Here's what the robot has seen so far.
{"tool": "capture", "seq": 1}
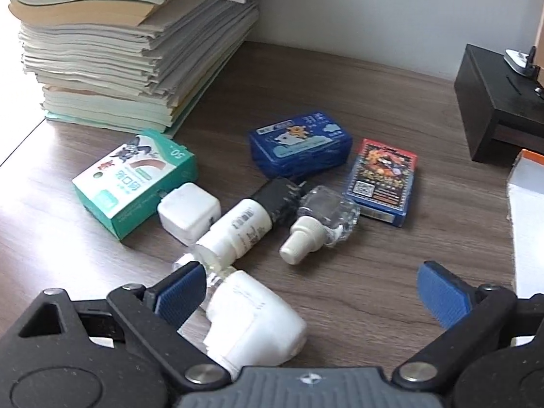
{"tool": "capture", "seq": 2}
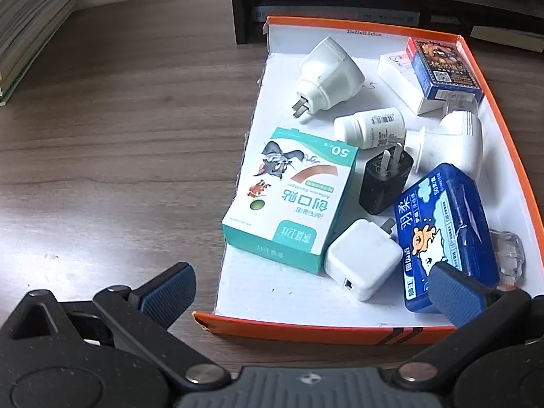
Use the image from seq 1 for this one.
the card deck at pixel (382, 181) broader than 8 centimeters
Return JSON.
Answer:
{"answer": false}
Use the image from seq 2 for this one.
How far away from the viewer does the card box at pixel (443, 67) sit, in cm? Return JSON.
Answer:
{"answer_cm": 33.9}
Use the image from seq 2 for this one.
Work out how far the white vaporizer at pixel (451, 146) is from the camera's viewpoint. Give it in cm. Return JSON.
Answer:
{"answer_cm": 26.9}
